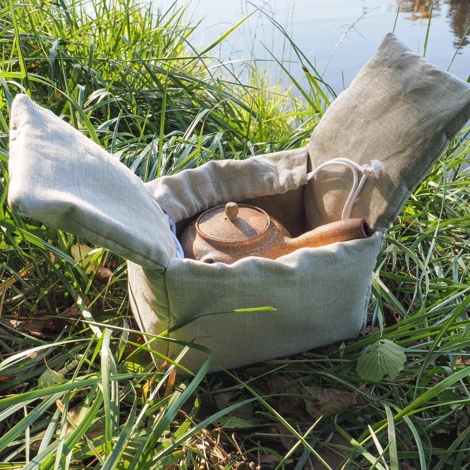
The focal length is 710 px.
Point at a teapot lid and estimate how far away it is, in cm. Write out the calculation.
Location: (233, 223)
Endpoints: (196, 225), (270, 222)
Apparent size = √((270 - 196)² + (225 - 222)²) = 74 px
Actual size ≈ 6.5 cm
Depth = focal length × actual size / apparent size = 710 × 6.5 / 74 = 62.4 cm
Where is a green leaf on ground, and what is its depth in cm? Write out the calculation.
Location: (381, 360)
Endpoints: (357, 371), (404, 350)
Apparent size = √((404 - 357)² + (371 - 350)²) = 51 px
Actual size ≈ 4.2 cm
Depth = focal length × actual size / apparent size = 710 × 4.2 / 51 = 58.5 cm
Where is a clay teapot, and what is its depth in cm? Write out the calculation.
Location: (257, 235)
Endpoints: (179, 237), (369, 232)
Apparent size = √((369 - 179)² + (237 - 232)²) = 190 px
Actual size ≈ 16.5 cm
Depth = focal length × actual size / apparent size = 710 × 16.5 / 190 = 61.7 cm
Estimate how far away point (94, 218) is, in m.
0.491
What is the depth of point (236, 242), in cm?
60.6
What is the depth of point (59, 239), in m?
0.646
